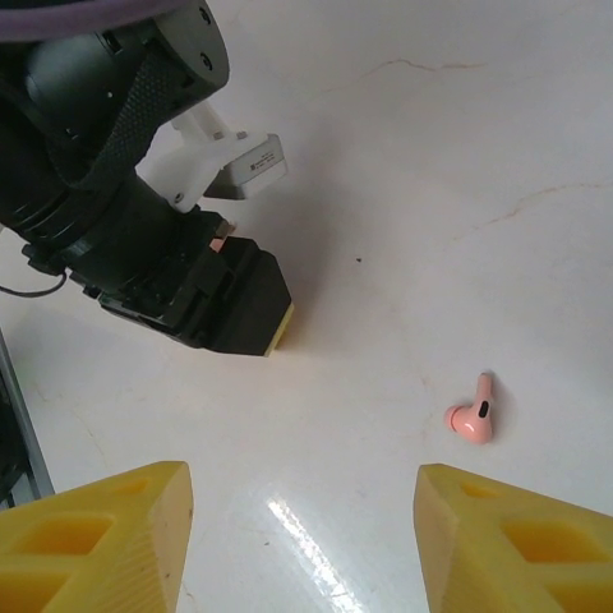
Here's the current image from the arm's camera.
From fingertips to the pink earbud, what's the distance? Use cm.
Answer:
Around 14.7 centimetres.
